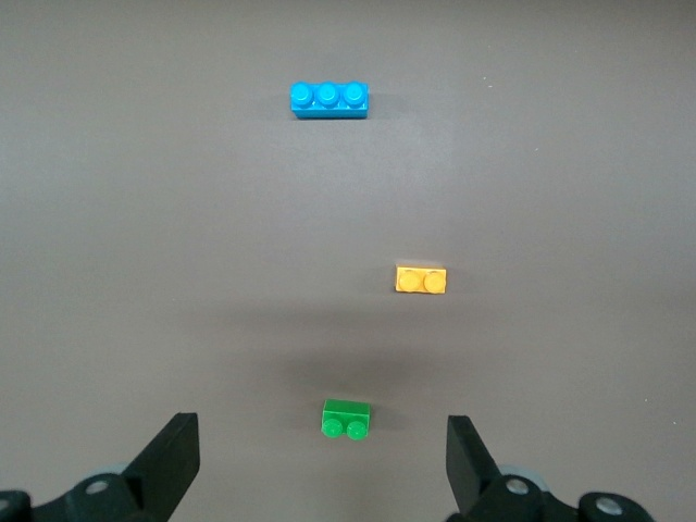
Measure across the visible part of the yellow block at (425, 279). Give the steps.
True size ~ 6.1 cm
Endpoints: (396, 279), (445, 280)
Apparent size = sqrt((445 - 396)**2 + (280 - 279)**2) = 49 px
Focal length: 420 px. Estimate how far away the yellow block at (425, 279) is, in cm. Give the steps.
Depth = focal length * true size / apparent size = 420 * 6.1 / 49 = 52.3 cm
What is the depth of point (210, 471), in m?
0.620
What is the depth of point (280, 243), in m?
0.574
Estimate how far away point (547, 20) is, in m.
0.529
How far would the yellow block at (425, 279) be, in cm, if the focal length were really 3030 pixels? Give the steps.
Depth = focal length * true size / apparent size = 3030 * 6.1 / 49 = 377.2 cm
